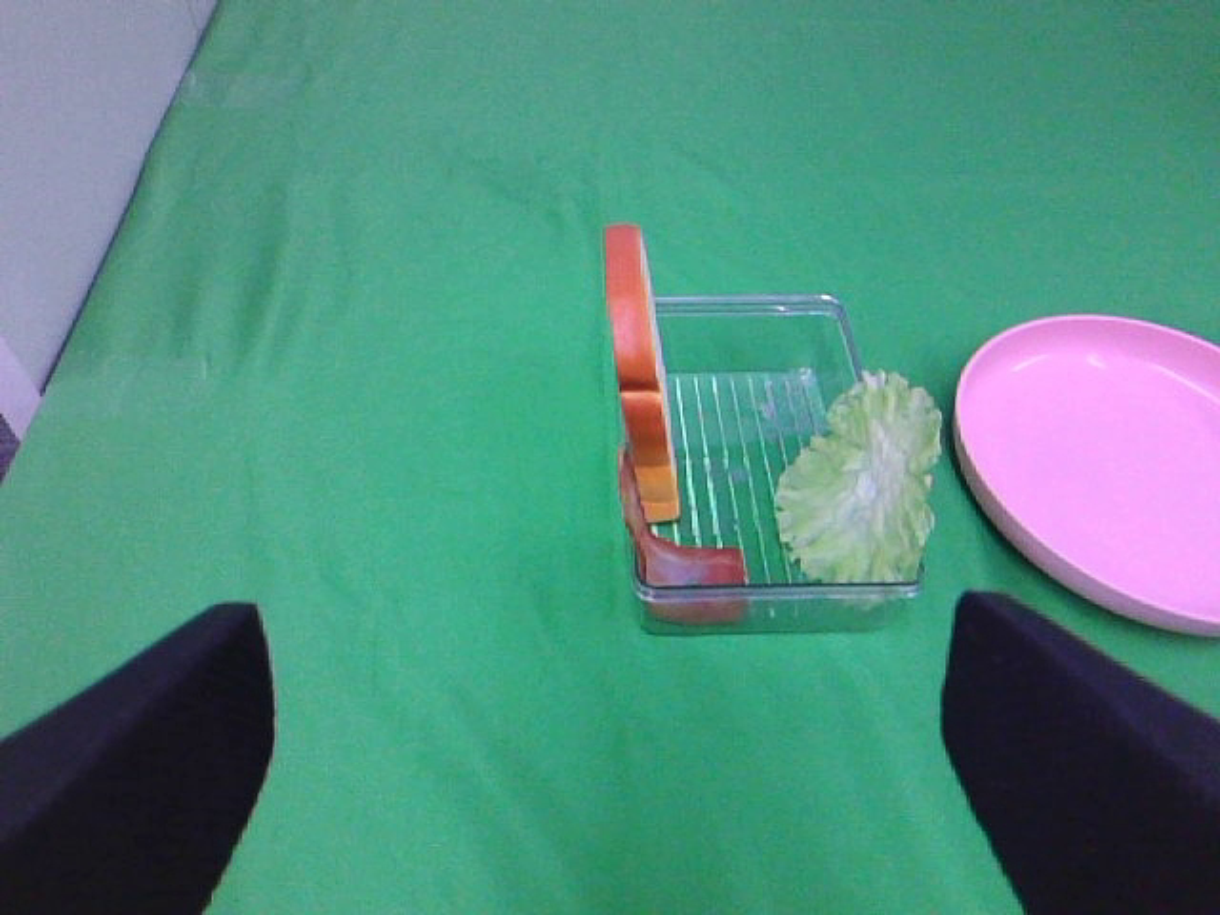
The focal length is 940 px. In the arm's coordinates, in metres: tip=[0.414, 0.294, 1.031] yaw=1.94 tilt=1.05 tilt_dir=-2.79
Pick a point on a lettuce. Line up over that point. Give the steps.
Lettuce: at (853, 513)
Going straight down, the gripper lands: below the picture
Error right in the picture ≈ 0.143 m
Error up in the picture ≈ 0.216 m
Picture right, in the arm's axes = (cos(yaw), sin(yaw)) = (cos(1.94), sin(1.94)) = (-0.361, 0.933)
Picture up, in the arm's axes = (-sin(yaw), cos(yaw)) = (-0.933, -0.361)
Move = error right * picture right + error up * picture up = 0.143 * (-0.361, 0.933) + 0.216 * (-0.933, -0.361) = (-0.253, 0.055) m
Target = tip + move = (0.414, 0.294) + (-0.253, 0.055) = (0.161, 0.349) m
Length of the move = sqrt((-0.253)^2 + 0.055^2) = 0.259 m
Lined up before the move (within 0.02 m)? 0.259 >= 0.02, so no
